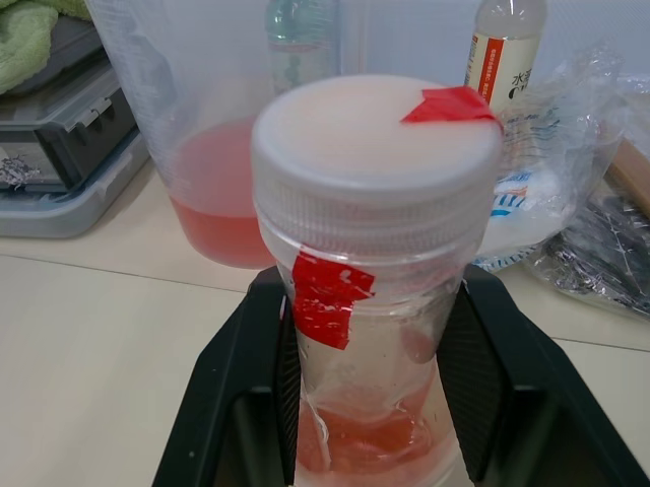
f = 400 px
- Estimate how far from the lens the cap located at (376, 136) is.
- 0.062 m
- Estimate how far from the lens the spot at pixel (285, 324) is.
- 0.069 m
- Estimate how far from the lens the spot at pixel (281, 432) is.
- 0.062 m
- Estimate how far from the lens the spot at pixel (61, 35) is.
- 0.345 m
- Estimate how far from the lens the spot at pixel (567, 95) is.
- 0.310 m
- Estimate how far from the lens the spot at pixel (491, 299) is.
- 0.070 m
